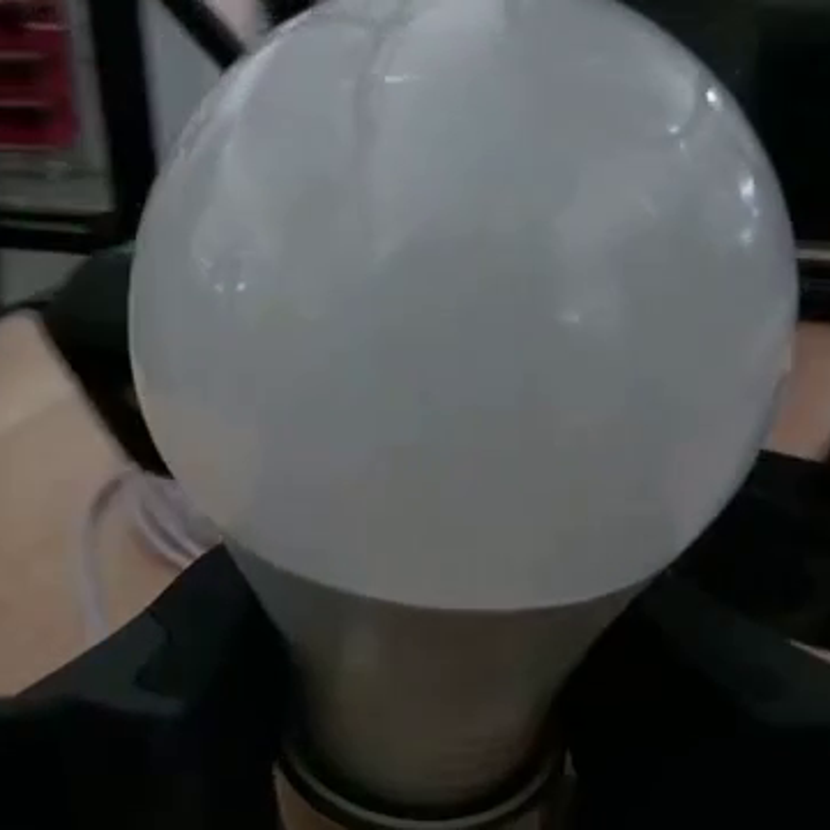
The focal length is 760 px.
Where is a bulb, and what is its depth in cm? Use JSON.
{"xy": [464, 287], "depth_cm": 5.6}
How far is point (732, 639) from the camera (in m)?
0.07
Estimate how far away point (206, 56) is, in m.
0.55
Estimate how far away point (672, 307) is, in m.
0.06
